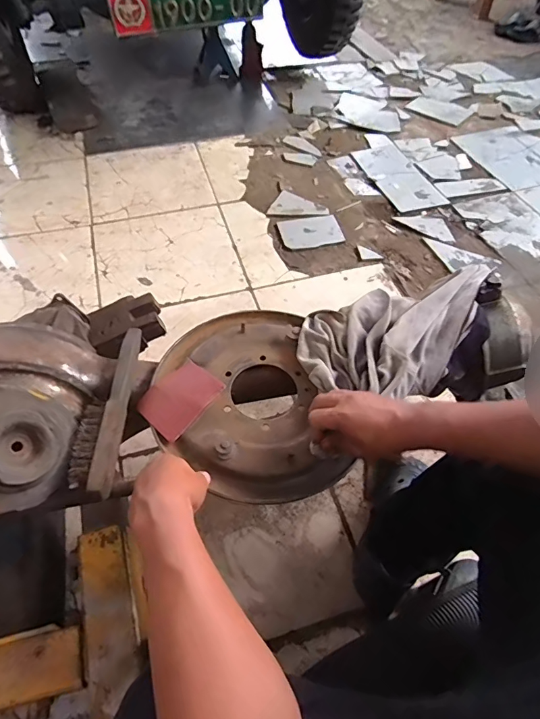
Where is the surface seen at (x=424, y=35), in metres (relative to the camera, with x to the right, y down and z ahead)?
(0.808, -1.700, 2.262)

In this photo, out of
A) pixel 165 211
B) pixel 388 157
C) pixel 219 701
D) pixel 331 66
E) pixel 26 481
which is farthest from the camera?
pixel 331 66

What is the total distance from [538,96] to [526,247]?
44.30 inches

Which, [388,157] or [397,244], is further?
[388,157]

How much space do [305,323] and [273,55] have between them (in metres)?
1.816

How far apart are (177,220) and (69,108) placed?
0.787 metres

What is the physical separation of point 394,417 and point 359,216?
108.2 centimetres

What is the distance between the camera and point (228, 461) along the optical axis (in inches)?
20.36

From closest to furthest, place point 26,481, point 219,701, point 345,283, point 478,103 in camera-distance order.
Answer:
point 219,701, point 26,481, point 345,283, point 478,103

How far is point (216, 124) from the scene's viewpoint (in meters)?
1.678

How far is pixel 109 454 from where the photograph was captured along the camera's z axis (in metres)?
0.518

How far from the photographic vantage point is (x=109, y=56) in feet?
6.658

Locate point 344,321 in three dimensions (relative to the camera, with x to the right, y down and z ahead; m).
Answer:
(0.108, -0.055, 0.624)

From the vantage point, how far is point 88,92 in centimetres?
174.4

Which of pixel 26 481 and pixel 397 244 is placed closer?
pixel 26 481

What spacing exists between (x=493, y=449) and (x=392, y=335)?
220mm

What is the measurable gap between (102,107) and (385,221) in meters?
1.232

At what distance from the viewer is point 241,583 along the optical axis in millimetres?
767

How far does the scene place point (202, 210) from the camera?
4.508 ft

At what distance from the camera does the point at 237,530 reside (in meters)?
0.820

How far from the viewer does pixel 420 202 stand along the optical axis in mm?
1410

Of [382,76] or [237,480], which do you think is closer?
[237,480]

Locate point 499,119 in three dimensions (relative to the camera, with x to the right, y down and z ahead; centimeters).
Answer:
(92.9, -97.3, 175.0)
